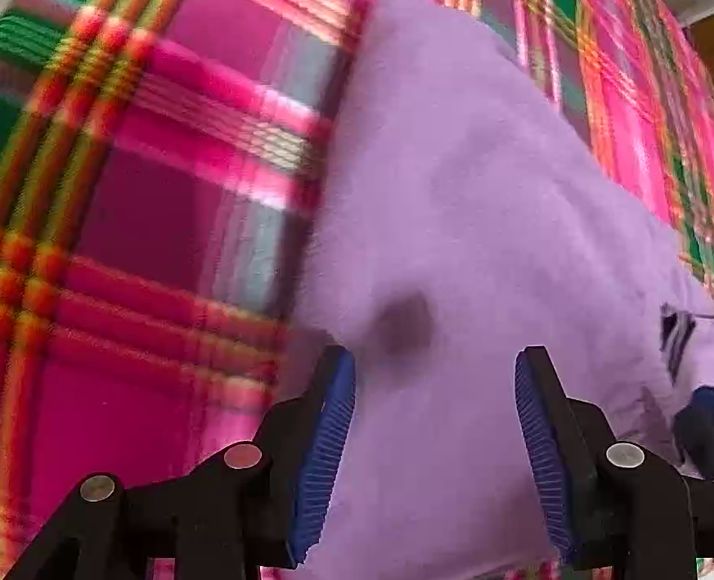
The distance separating the spot at (49, 109) and the lilac garment @ (467, 223) is roughly 14 centimeters.
The distance separating the spot at (130, 397) and the spot at (698, 496) is roughly 13 centimeters.
The distance separating the spot at (114, 233) and the spot at (691, 510) is roughly 15 centimeters.
The distance separating the spot at (228, 523) and the spot at (482, 97) is roughly 17 centimeters.
The lilac garment @ (467, 223) appears at a camera distance of 17 centimeters.
Looking at the spot at (49, 109) and the spot at (228, 523), the one further back is the spot at (49, 109).
